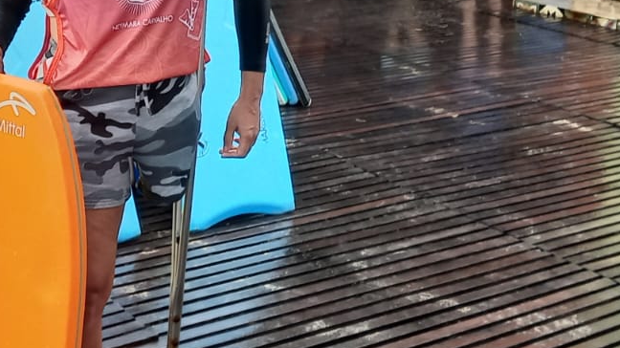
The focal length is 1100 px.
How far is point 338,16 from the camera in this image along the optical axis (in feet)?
25.3

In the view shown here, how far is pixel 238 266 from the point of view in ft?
12.5

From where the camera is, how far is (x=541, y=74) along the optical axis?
651cm

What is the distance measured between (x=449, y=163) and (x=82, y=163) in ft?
9.51

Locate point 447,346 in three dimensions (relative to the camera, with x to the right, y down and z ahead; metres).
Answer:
(0.39, 0.50, 3.39)

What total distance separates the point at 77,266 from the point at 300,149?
297 centimetres

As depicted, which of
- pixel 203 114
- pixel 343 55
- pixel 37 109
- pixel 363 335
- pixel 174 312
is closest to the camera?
pixel 37 109

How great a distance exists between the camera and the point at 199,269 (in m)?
3.76

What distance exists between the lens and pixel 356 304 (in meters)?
3.60

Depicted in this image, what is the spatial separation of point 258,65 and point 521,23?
18.6 ft

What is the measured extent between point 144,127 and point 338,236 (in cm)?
192

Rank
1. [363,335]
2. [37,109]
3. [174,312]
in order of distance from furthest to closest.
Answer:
[363,335]
[174,312]
[37,109]

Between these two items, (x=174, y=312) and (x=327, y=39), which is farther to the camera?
(x=327, y=39)

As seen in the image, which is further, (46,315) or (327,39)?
(327,39)

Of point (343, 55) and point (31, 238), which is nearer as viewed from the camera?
point (31, 238)

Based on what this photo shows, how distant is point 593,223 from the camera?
440 centimetres

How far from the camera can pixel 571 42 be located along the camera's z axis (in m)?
7.36

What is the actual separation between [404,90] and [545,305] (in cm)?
246

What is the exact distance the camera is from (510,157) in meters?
5.06

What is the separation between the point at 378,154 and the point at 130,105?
2.83 m

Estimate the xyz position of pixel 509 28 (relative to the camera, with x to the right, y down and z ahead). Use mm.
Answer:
(1323, -988, 7656)

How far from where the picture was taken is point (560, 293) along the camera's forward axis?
12.5ft

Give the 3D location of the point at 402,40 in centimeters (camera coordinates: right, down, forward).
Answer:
(58, -85, 711)
